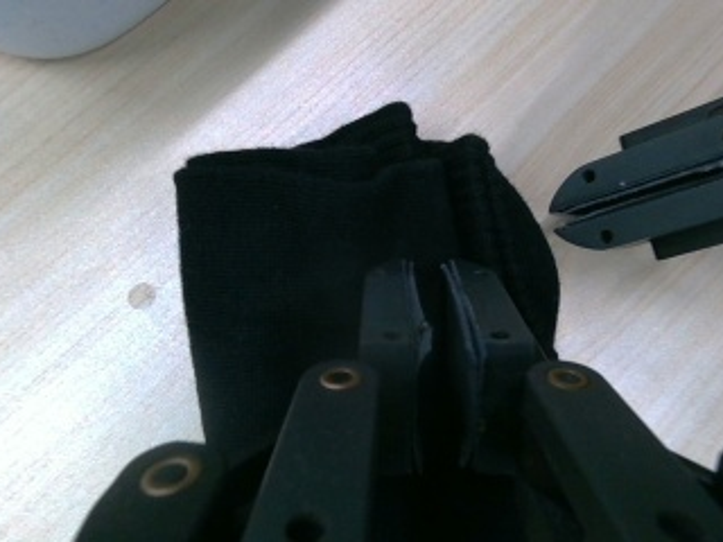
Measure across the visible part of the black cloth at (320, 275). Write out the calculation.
Physical size ≈ 7.4 cm
Edge pixels: (186, 312), (531, 219)
Size in pixels = √((531 − 186)² + (312 − 219)²) = 357 px
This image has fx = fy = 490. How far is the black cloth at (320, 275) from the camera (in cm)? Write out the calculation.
Distance = focal length × physical size / size in pixels = 490 × 7.4 / 357 = 10.2 cm
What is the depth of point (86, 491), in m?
0.116
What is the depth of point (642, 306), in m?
0.139
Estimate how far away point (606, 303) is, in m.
0.138
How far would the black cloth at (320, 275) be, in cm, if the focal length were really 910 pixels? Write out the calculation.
Distance = focal length × physical size / size in pixels = 910 × 7.4 / 357 = 18.9 cm
